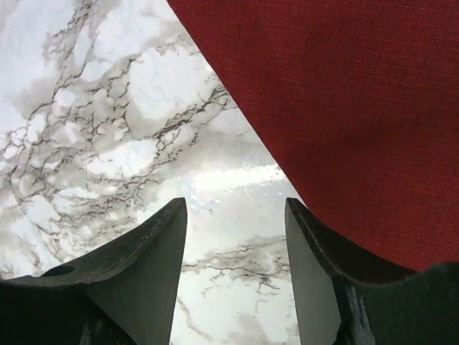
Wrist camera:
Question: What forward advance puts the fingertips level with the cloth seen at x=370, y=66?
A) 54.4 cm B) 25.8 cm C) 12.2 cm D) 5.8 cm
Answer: D)

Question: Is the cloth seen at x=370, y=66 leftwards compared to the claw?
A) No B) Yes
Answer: A)

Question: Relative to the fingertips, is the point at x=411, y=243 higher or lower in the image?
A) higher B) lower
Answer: B)

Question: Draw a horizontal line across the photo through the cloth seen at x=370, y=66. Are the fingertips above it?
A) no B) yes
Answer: A)

